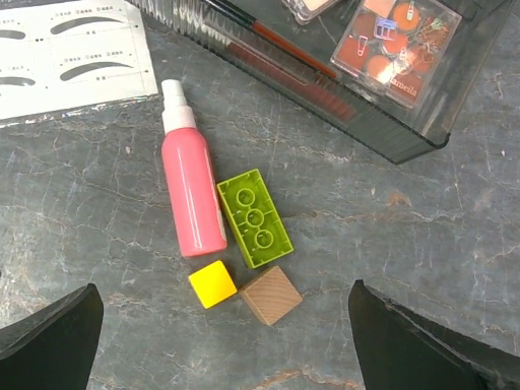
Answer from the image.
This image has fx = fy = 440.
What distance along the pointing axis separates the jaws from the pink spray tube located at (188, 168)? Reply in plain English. The axial distance from the jaws to the pink spray tube located at (188, 168) is 0.146 meters.
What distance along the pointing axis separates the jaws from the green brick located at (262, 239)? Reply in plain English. The axial distance from the jaws to the green brick located at (262, 239) is 0.122 meters.
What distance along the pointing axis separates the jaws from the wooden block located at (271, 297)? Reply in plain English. The axial distance from the jaws to the wooden block located at (271, 297) is 0.079 meters.
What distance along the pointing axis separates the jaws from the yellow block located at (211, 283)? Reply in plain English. The axial distance from the jaws to the yellow block located at (211, 283) is 0.086 meters.
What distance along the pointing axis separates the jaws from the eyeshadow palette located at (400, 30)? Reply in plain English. The axial distance from the jaws to the eyeshadow palette located at (400, 30) is 0.212 meters.
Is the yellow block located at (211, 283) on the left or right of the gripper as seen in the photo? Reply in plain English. With the gripper as reference, the yellow block located at (211, 283) sits to the left.
